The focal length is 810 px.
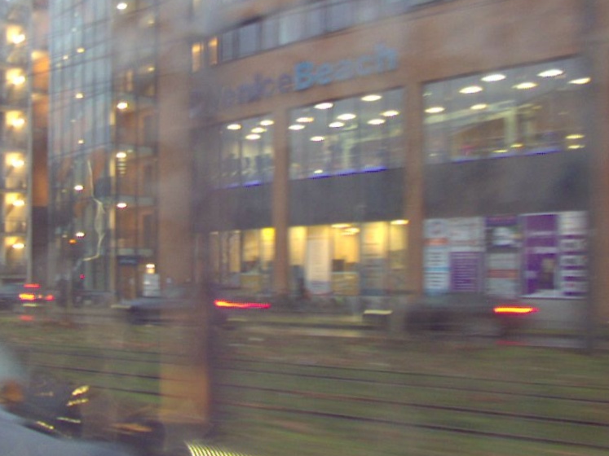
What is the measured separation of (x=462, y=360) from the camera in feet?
54.5

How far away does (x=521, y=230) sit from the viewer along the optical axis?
121 ft

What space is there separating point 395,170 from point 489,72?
2038 cm

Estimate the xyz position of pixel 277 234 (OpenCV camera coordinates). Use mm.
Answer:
(-1501, 316, 43726)

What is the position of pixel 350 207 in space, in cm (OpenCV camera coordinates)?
(206, -99, 4164)

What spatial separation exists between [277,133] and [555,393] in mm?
32697

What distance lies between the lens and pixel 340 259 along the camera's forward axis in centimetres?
4191

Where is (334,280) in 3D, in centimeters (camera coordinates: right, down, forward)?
(135, 256, 4191)

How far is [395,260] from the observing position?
750 inches

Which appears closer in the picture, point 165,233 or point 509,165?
point 509,165

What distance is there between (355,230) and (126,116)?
780 inches

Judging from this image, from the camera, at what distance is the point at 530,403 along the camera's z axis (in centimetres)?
1140

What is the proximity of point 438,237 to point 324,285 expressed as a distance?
637 cm

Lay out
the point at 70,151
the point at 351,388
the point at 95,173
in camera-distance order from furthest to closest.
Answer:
the point at 95,173, the point at 70,151, the point at 351,388

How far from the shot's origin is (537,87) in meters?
41.7

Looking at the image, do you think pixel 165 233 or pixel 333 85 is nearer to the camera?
pixel 333 85

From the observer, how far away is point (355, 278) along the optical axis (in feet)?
135

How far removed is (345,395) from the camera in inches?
447

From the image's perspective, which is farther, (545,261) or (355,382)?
(545,261)

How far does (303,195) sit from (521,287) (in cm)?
1157

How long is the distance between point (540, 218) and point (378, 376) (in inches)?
945

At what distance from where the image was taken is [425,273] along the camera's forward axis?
3910 centimetres

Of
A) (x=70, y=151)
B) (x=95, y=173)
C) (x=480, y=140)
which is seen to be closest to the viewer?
(x=70, y=151)
